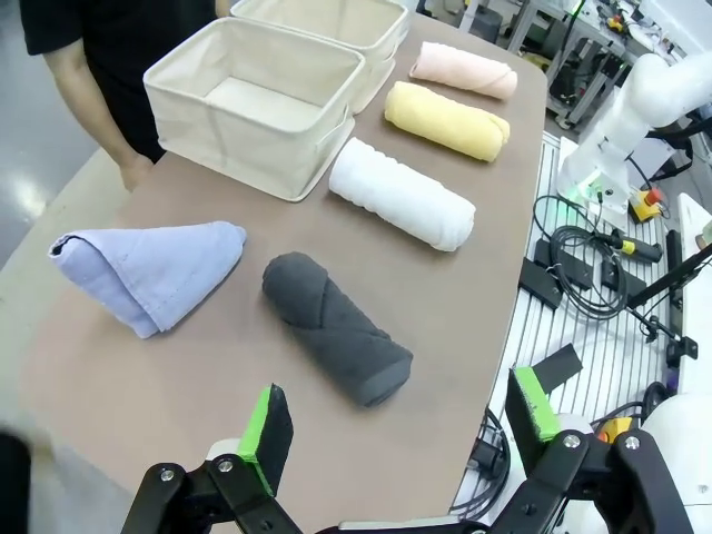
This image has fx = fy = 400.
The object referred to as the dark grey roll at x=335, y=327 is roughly 0.208 m long.
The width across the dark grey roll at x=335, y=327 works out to 0.073 m.
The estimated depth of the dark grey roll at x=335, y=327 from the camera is 0.439 m.
